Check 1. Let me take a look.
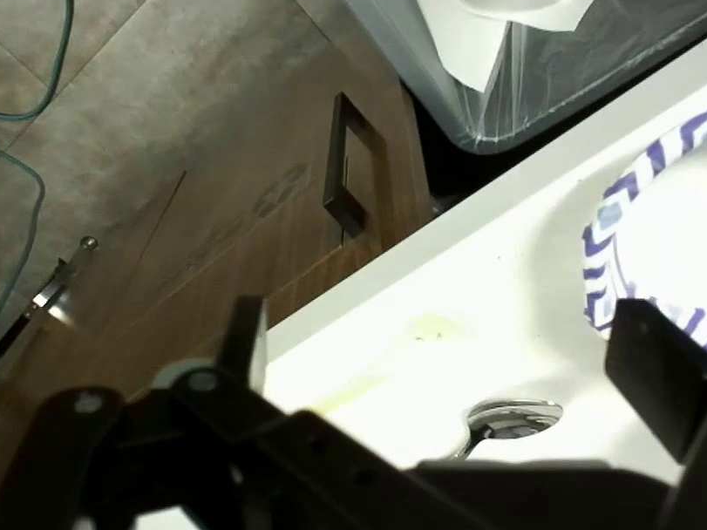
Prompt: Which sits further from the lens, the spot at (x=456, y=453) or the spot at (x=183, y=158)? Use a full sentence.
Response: Checking the spot at (x=183, y=158) against the spot at (x=456, y=453), the farther from the camera turns out to be the spot at (x=183, y=158).

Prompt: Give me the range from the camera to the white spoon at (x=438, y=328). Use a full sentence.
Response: The white spoon at (x=438, y=328) appears at a camera distance of 36.6 centimetres.

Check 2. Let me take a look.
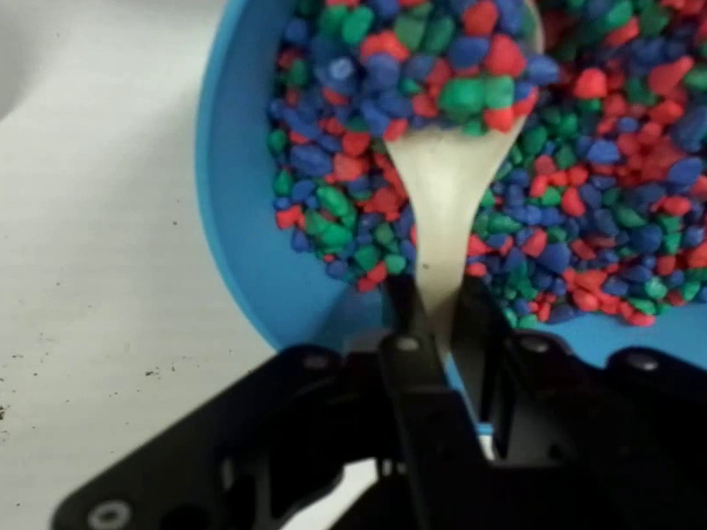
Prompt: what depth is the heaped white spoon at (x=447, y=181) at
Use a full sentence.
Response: The range from the camera to the heaped white spoon at (x=447, y=181) is 15.0 centimetres.

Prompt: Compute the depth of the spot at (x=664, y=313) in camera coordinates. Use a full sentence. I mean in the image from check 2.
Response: The distance between the lens and the spot at (x=664, y=313) is 19.8 centimetres.

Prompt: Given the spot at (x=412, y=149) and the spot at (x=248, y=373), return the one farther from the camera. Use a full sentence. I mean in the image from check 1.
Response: Of the spot at (x=412, y=149) and the spot at (x=248, y=373), the one farther from the camera is the spot at (x=412, y=149).

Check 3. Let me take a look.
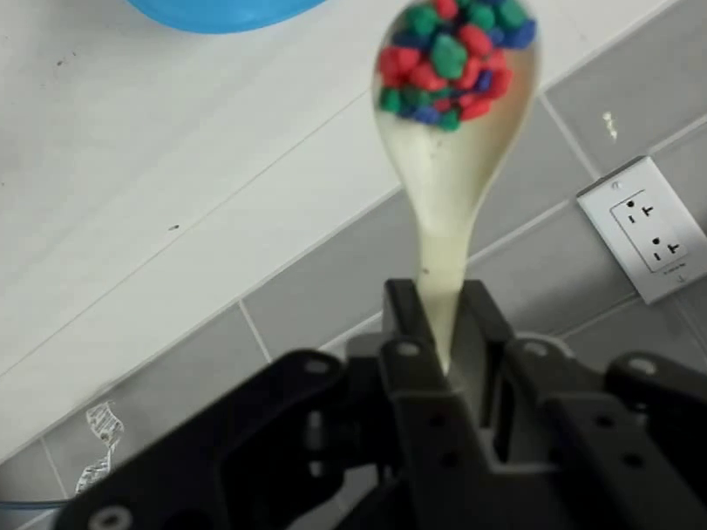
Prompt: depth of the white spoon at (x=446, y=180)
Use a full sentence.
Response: The white spoon at (x=446, y=180) has a depth from the camera of 15.1 centimetres.

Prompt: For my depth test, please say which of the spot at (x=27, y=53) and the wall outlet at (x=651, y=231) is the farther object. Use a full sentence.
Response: Between the spot at (x=27, y=53) and the wall outlet at (x=651, y=231), the more distant from the lens is the wall outlet at (x=651, y=231).

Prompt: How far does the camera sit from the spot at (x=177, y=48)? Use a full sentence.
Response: Looking through the camera, the spot at (x=177, y=48) is about 43.2 centimetres away.

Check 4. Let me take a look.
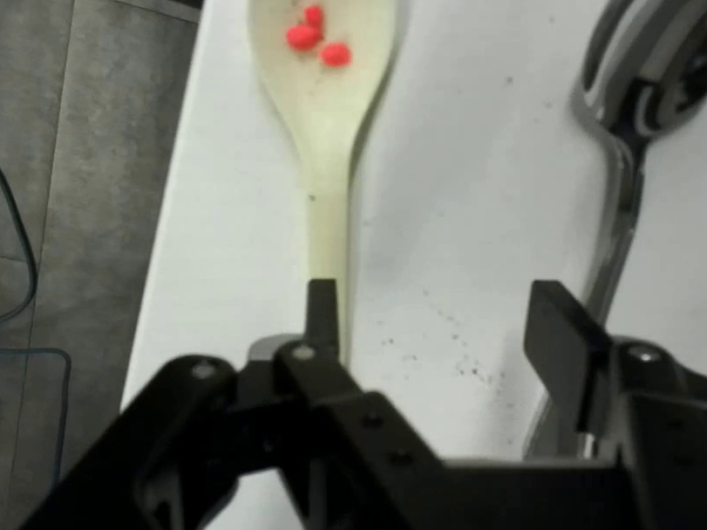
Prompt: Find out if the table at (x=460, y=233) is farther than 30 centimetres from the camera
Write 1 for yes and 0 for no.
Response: 0

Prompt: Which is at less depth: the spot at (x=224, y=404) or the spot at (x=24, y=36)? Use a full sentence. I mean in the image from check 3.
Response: Of the spot at (x=224, y=404) and the spot at (x=24, y=36), the lower depth value goes to the spot at (x=224, y=404).

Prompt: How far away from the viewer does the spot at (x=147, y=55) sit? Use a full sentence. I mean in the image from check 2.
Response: From the lens, the spot at (x=147, y=55) is about 18.1 centimetres away.

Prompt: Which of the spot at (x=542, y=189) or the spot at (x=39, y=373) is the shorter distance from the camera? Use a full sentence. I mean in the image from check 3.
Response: Comparing how far the spot at (x=542, y=189) and the spot at (x=39, y=373) are from the camera, the nearer is the spot at (x=542, y=189).

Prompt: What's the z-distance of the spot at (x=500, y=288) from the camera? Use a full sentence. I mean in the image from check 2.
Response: The image puts the spot at (x=500, y=288) at a depth of 20.4 centimetres.

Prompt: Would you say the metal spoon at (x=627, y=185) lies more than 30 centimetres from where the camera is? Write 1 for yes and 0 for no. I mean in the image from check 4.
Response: 0

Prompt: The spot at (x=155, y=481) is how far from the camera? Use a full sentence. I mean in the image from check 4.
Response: The spot at (x=155, y=481) has a depth from the camera of 8.8 centimetres.

